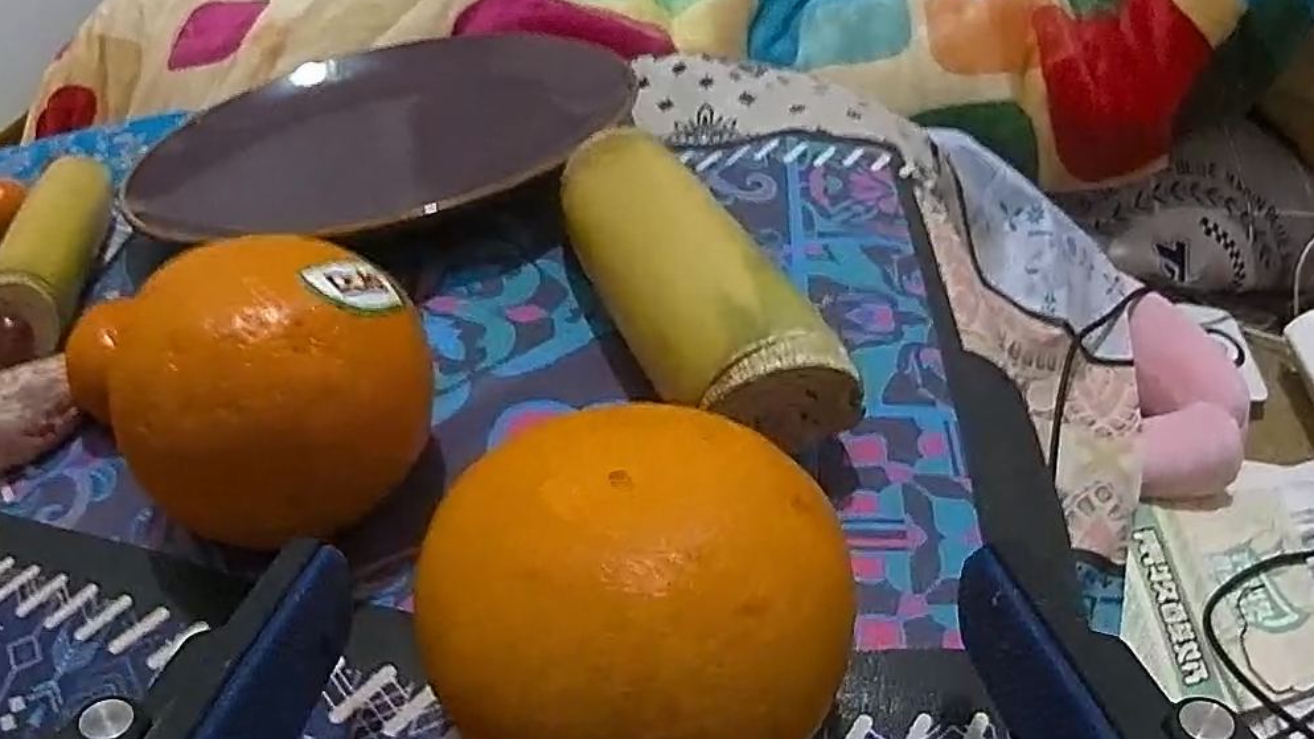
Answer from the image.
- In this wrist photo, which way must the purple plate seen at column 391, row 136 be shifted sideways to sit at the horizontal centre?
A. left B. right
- B. right
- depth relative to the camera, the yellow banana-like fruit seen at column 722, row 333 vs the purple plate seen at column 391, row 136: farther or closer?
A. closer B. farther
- A. closer
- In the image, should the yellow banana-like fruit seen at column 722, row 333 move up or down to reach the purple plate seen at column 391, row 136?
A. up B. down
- A. up
